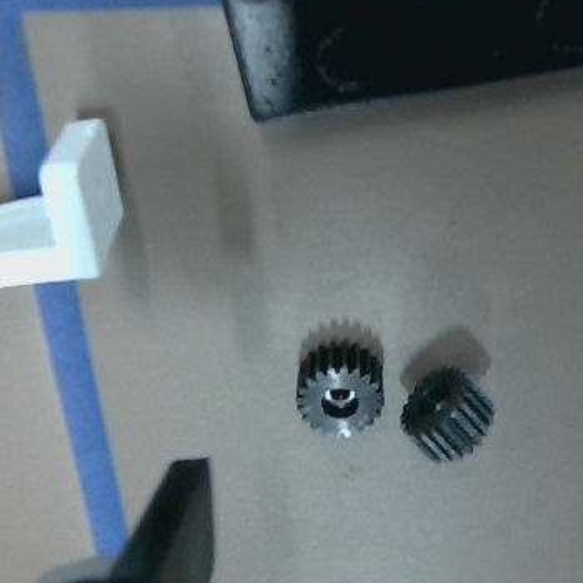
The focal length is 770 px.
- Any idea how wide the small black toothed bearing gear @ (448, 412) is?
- 21 mm
